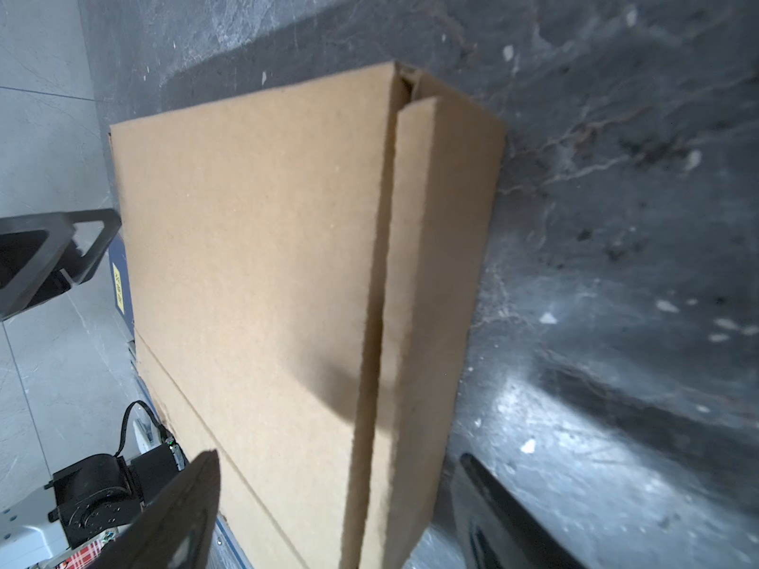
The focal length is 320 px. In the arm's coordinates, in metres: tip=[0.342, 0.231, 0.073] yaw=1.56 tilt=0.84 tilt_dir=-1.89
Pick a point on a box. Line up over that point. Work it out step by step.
Box: pixel (307, 200)
Going straight down, the gripper lands at: (348, 455)
Gap right in the image ~ -0.019 m
Gap up in the image ~ 0.072 m
Image right, in the arm's axes = (cos(yaw), sin(yaw)) = (cos(1.56), sin(1.56)) = (0.011, 1.000)
Image up, in the arm's axes = (-sin(yaw), cos(yaw)) = (-1.000, 0.011)
Move = gap right * image right + gap up * image up = -0.019 * (0.011, 1.000) + 0.072 * (-1.000, 0.011) = (-0.072, -0.018) m
Goal = tip + move = (0.342, 0.231) + (-0.072, -0.018) = (0.270, 0.213) m
Length of the move = sqrt((-0.072)**2 + (-0.018)**2) = 0.074 m
Lined up before moving (within 0.02 m)? 0.074 >= 0.02, so no
